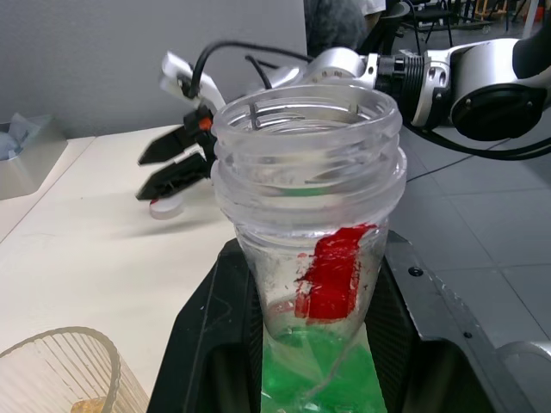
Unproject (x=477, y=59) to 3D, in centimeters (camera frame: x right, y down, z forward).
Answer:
(16.4, -11.9, 27.3)

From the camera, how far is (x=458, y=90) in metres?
0.284

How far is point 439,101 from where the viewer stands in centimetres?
29.3

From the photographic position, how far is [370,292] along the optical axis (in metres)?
0.071

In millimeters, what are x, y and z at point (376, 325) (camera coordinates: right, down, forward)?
(21, 25, 72)

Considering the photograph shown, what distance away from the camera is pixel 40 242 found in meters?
0.361

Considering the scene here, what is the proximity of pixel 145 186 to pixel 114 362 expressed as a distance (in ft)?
0.792

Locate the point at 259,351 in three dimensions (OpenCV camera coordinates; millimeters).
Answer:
(-3, 28, 67)

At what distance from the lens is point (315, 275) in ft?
0.212

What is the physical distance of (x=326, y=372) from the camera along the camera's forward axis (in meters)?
0.086

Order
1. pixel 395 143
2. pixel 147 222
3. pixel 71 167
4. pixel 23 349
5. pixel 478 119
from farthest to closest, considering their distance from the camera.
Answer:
pixel 71 167, pixel 147 222, pixel 478 119, pixel 23 349, pixel 395 143

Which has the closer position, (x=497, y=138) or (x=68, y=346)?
(x=68, y=346)

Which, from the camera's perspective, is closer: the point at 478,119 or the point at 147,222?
the point at 478,119

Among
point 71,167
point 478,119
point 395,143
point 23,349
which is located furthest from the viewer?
point 71,167

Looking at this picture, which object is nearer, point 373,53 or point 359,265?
point 359,265

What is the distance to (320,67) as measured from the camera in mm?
287

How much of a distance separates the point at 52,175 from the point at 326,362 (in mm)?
533

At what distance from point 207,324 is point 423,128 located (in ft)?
1.023

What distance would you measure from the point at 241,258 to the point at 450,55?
30.7 centimetres

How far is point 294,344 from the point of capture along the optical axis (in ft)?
0.259

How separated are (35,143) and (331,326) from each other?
558 mm

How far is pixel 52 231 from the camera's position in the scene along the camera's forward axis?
1.235 ft

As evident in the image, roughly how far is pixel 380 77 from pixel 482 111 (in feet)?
0.282
